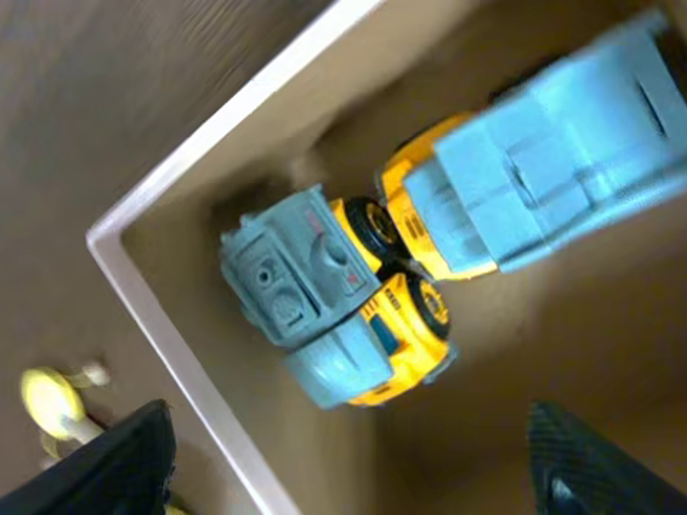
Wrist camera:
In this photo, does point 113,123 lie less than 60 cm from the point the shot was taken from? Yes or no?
Yes
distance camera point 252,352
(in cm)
Somewhere near 19.4 cm.
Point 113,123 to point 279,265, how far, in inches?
6.8 in
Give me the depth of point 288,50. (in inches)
It's roughly 4.9 in from the lens.
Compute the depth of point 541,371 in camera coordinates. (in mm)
222 mm or so.
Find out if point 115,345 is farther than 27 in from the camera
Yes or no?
No
